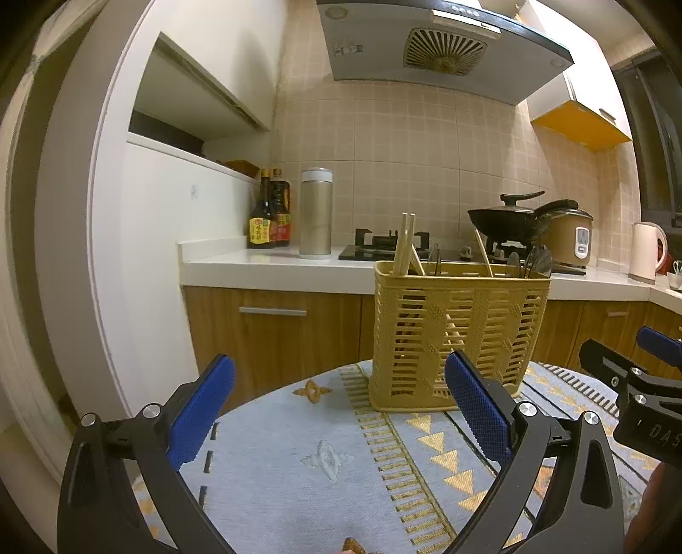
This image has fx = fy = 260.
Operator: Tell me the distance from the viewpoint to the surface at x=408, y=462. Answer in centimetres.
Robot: about 17.8cm
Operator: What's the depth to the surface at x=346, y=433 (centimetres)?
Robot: about 21.8cm
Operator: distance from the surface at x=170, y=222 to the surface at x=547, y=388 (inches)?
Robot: about 28.1in
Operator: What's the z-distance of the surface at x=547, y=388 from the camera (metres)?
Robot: about 0.239m
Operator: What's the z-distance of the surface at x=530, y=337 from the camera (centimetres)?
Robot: about 22.1cm
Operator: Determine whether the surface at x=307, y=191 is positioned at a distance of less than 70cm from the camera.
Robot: yes
